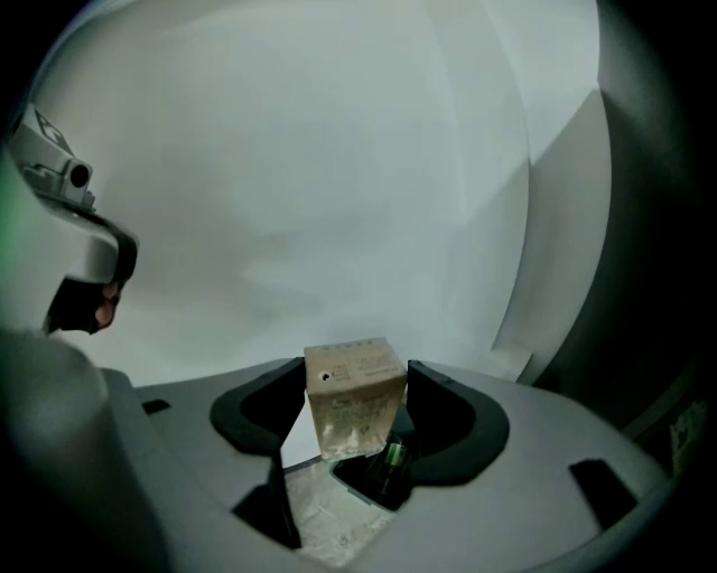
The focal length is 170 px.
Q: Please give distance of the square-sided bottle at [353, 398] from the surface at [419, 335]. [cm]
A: 40.0
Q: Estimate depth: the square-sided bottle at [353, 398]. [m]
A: 0.075
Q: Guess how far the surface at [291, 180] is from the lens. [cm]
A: 18.5
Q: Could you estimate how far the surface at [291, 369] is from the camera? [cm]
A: 7.3
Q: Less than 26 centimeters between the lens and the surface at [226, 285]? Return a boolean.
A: true
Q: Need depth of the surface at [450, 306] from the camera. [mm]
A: 451
